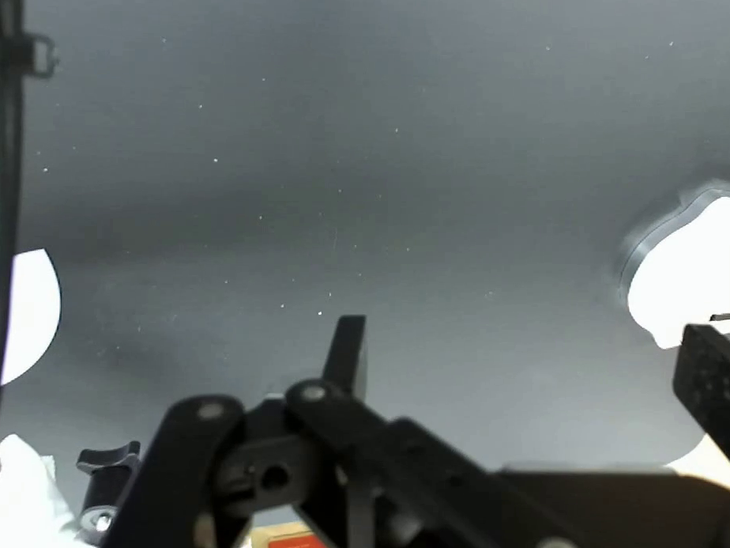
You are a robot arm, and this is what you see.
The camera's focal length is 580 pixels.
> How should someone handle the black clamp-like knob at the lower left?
Turn it gently by hand
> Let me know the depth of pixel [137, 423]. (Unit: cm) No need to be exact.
about 61 cm
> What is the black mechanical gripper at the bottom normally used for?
Grasping and moving objects
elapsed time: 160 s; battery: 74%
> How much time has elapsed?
160 s
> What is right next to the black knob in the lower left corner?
A crumpled white item
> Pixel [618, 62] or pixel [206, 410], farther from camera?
pixel [618, 62]
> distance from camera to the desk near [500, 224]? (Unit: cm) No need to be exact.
about 54 cm
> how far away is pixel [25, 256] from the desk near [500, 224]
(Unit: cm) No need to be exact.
about 40 cm
